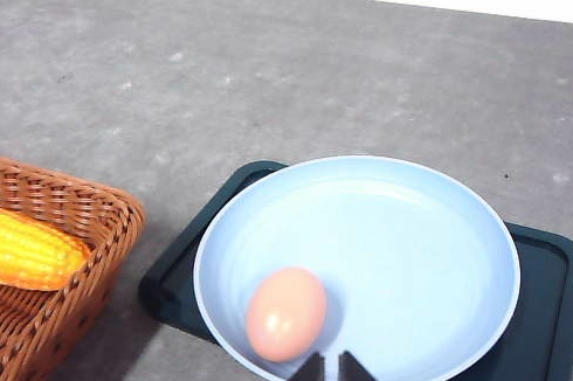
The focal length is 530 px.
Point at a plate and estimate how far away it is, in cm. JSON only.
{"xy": [414, 260], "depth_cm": 35.5}
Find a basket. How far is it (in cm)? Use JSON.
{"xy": [23, 346], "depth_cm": 25.9}
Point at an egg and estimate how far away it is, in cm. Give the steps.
Position in the image: (287, 311)
Edges: (270, 360), (301, 267)
Apparent size = √((301 - 270)² + (360 - 267)²) = 98 px
True size ≈ 5.6 cm
Depth = focal length × true size / apparent size = 530 × 5.6 / 98 = 30.3 cm
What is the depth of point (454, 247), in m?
0.356
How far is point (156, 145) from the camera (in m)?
0.474
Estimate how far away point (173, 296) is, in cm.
34.9
